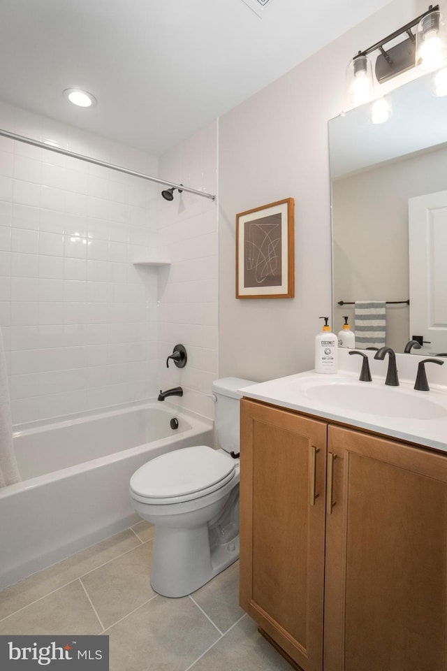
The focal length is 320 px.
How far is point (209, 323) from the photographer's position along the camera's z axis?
2105 mm

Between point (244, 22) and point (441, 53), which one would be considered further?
point (244, 22)

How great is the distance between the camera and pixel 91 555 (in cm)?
155

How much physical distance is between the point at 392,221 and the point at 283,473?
105 cm

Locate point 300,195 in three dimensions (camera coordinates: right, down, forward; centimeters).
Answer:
(38, -69, 157)

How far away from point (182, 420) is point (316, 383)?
47.8 inches

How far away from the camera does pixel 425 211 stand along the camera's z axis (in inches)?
46.6

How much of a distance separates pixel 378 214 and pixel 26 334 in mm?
2059

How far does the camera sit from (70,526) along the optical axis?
1.55 m

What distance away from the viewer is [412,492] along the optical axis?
0.70 metres

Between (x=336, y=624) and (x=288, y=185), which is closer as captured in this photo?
(x=336, y=624)

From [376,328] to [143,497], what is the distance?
1.15 m

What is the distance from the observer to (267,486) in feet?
3.33

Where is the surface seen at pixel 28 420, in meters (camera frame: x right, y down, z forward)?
(-1.23, 0.53, 2.02)

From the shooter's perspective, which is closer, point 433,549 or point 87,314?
point 433,549

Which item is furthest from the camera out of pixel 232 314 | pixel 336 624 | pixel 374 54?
pixel 232 314

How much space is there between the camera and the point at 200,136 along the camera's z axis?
7.07 feet

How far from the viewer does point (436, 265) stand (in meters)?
1.16

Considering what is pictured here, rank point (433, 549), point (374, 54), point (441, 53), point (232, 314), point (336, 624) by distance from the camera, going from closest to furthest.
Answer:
point (433, 549), point (336, 624), point (441, 53), point (374, 54), point (232, 314)

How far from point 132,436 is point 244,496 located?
1.48m

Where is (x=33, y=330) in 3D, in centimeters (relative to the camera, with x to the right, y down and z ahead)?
(-121, -3, 204)

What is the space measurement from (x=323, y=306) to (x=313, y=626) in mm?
1143

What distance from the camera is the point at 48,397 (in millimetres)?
2092
